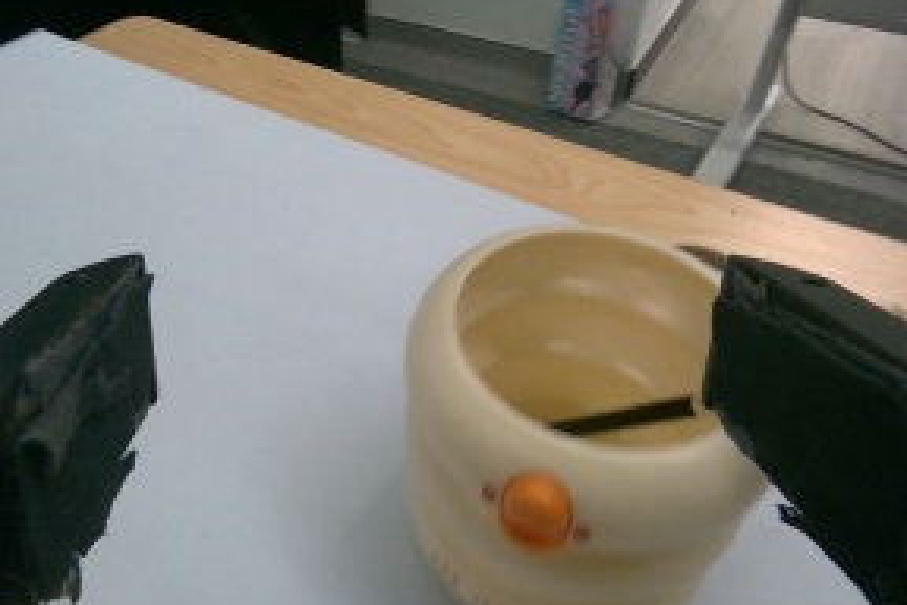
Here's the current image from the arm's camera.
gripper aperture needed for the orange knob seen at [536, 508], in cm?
1.7
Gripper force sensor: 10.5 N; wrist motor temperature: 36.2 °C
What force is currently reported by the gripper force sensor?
10.5 N
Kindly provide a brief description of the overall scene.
A cream-coloured, open-topped pot with a glossy orange bump on its side stands on a pale surface covering a wooden table. Two worn black gripper fingers extend into view from the left and right. Beyond the table, a colourful upright box, a grey metal leg and a cable can be seen near the floor.
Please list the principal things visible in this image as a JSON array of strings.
["cream-coloured round pot", "two black gripper fingers", "pale table covering", "wooden table edge", "colourful upright box", "grey metal leg", "dark cable"]
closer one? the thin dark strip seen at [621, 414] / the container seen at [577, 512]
container
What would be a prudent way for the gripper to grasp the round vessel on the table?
Gently, by its rim or sides, keeping it upright.
